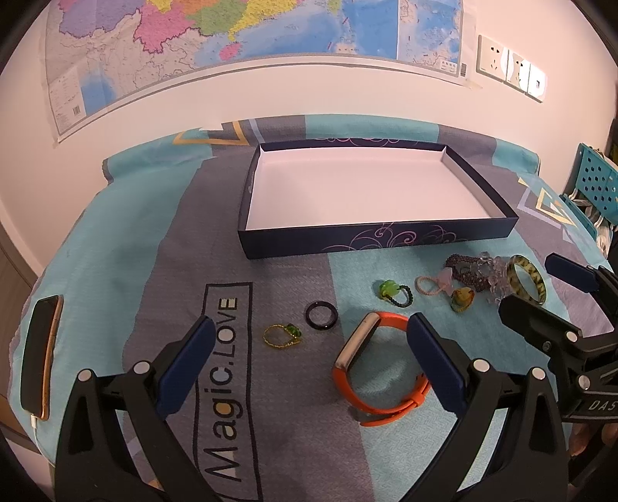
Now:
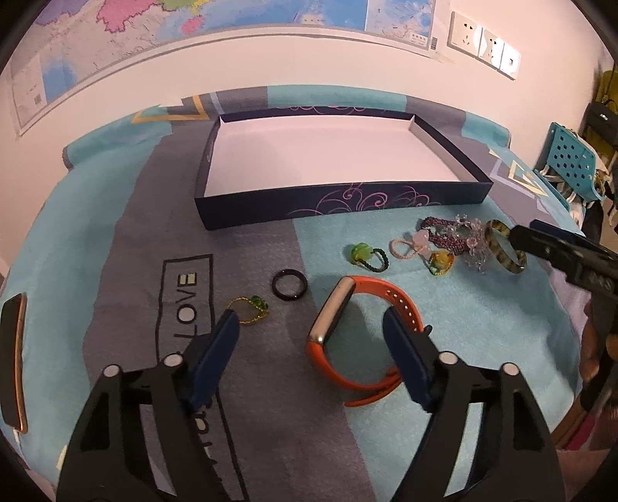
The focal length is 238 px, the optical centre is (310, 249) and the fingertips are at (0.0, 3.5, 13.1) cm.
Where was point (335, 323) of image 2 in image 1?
[359, 353]
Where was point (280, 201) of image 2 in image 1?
[317, 237]
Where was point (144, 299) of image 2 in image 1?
[186, 318]
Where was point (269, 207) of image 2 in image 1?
[307, 243]
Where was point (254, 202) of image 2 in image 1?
[293, 237]
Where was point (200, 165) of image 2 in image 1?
[242, 196]
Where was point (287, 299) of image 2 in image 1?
[319, 329]
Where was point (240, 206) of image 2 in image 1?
[279, 239]
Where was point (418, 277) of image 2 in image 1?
[439, 314]
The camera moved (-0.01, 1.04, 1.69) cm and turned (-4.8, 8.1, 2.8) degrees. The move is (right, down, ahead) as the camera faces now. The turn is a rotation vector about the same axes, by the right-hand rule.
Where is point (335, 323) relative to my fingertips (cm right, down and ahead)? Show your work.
Match in image 1: (359, 353)
Lens distortion: small
Corrected for the turn = (359, 353) rotated by (4.8, -8.1, -2.8) degrees = (328, 327)
Parallax in x = 328 - 335 = -7 px, too small to triangulate
Estimated depth: about 12.4 cm
Right of the camera = (x - centre x) * depth / focal length = (335 - 310) * 12.4 / 238 = 1.3 cm
Down from the camera = (y - centre y) * depth / focal length = (323 - 249) * 12.4 / 238 = 3.9 cm
From the fingertips = (right, down, depth) - fingertips = (1.3, 3.9, 12.4) - (0.0, 3.5, 13.1) = (1.3, 0.4, -0.7) cm
Between the fingers? yes
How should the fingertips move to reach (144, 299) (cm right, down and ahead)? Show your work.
Match in image 1: (186, 318)
Lens distortion: too large to triangulate
Estimated depth: about 13.1 cm
Right of the camera: about -11.4 cm
Down from the camera: about 3.4 cm
From the fingertips = (right, down, depth) - fingertips = (-11.4, 3.4, 13.1) - (0.0, 3.5, 13.1) = (-11.4, -0.1, 0.0) cm
Between the fingers? no
